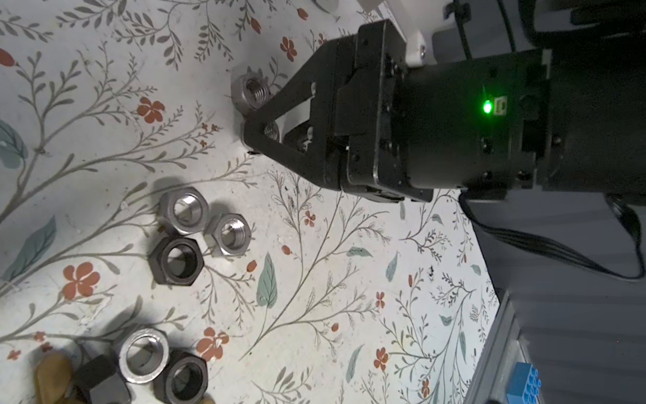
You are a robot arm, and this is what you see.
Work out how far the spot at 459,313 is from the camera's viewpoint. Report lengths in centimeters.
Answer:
42.0 cm
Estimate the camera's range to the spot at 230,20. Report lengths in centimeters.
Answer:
24.3 cm
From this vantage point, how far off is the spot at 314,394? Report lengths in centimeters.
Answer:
24.4 cm
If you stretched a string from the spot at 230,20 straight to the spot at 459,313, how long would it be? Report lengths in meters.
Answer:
0.369 m
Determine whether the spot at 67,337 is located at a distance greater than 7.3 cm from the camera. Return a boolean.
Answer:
true
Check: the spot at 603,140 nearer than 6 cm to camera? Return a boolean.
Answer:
false
